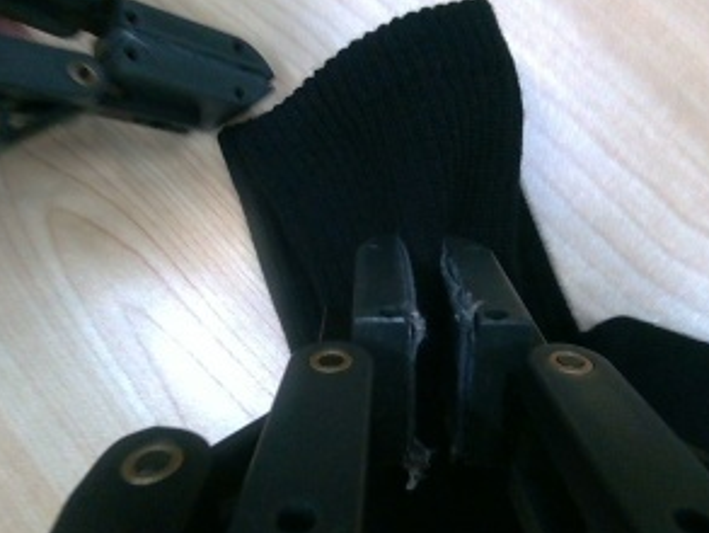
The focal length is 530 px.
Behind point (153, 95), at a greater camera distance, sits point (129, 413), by two centimetres.
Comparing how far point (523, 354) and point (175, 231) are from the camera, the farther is point (175, 231).
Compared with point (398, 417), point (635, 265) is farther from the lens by six centimetres.
